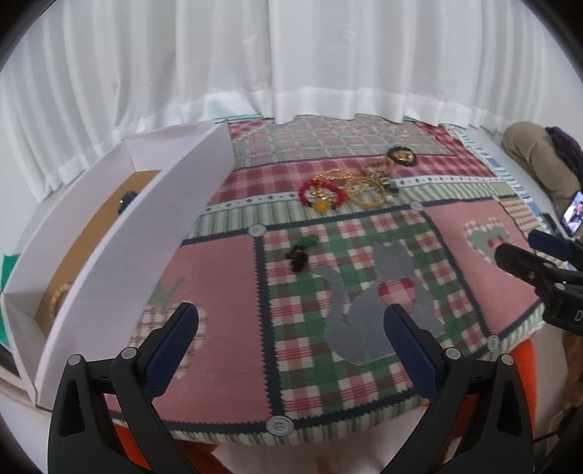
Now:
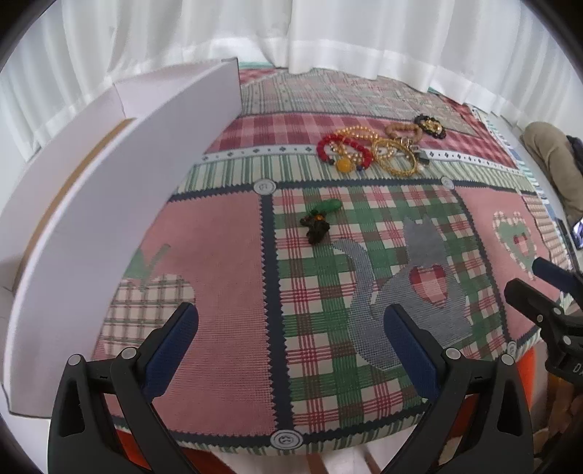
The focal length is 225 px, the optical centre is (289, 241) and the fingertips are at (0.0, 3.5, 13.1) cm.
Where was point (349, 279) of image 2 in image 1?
[325, 296]
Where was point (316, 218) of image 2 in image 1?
[297, 252]
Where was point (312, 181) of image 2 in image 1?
[294, 222]
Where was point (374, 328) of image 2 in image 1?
[347, 332]
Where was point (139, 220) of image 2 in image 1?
[159, 259]
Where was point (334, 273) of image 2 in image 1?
[313, 292]
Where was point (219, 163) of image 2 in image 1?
[220, 212]
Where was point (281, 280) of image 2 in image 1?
[272, 300]
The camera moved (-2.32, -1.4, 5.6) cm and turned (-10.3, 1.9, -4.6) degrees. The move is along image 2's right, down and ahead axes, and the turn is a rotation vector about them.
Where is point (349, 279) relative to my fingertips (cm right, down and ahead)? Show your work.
Match in image 1: (325, 296)
Lens distortion: small
Corrected for the turn = (325, 296) rotated by (10.3, -1.9, 4.6) degrees = (314, 257)
Shift in x = 314 − 349 = -35 px
Pixels from centre = 314 − 289 = 25 px
Depth = (focal length × move right − pixels from centre × move ahead) / shift = (225 × (-2.32) − 25 × 5.6) / (-35) = (-522 − 140) / (-35) = -662 / (-35) = 18.9 cm
Right of the camera ≈ 5.2 cm
Down from the camera ≈ 3.3 cm
Offset = (right, down, depth) − fingertips = (5.2, 3.3, 18.9) − (0.0, 3.5, 13.1) = (5.2, -0.2, 5.8) cm
Between the fingers? no
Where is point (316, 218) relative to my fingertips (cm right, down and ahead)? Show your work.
Match in image 1: (297, 252)
Lens distortion: small
Corrected for the turn = (297, 252) rotated by (10.3, -1.9, 4.6) degrees = (290, 212)
Shift in x = 290 − 316 = -26 px
Pixels from centre = 290 − 289 = 1 px
Depth = (focal length × move right − pixels from centre × move ahead) / shift = (225 × (-2.32) − 1 × 5.6) / (-26) = (-522 − 5.6) / (-26) = -527.6 / (-26) = 20.3 cm
Right of the camera = (x − centre x) × depth / focal length = (316 − 289) × 20.3 / 225 = 2.4 cm
Down from the camera = (y − centre y) × depth / focal length = (218 − 241) × 20.3 / 225 = -2.1 cm
Offset = (right, down, depth) − fingertips = (2.4, -2.1, 20.3) − (0.0, 3.5, 13.1) = (2.4, -5.6, 7.2) cm
Between the fingers? no
